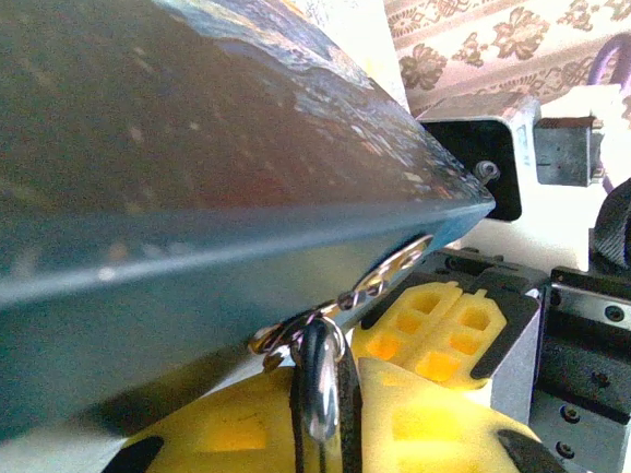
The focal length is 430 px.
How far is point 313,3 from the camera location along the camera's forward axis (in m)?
0.374

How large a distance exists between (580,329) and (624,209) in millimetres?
83

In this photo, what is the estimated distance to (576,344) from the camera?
153 mm

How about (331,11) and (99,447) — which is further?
(331,11)

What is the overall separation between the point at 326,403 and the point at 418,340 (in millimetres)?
81

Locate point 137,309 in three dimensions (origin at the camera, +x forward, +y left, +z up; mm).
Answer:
(43, 18, -7)

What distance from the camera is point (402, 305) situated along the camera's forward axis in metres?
0.156

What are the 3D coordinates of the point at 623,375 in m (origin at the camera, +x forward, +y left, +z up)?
(0.142, -0.104, -0.047)

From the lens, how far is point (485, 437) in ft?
0.202

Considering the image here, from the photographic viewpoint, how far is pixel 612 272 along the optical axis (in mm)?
200

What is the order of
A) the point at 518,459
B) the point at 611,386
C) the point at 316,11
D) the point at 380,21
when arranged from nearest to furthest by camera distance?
1. the point at 518,459
2. the point at 611,386
3. the point at 316,11
4. the point at 380,21

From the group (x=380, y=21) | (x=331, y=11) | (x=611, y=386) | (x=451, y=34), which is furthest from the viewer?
(x=451, y=34)

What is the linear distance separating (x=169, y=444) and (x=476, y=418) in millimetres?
47

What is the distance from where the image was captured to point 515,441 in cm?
6.0

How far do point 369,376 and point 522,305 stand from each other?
81mm

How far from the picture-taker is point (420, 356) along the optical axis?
0.435 ft

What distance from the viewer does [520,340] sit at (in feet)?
0.426

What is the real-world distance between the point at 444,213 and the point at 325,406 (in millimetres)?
50

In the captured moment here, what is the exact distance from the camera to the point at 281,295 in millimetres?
64

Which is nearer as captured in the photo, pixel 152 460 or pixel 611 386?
pixel 152 460

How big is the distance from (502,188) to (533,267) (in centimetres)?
3.9

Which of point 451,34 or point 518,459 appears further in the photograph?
point 451,34

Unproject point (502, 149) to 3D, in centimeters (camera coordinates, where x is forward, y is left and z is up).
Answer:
(14.4, -6.4, 3.0)
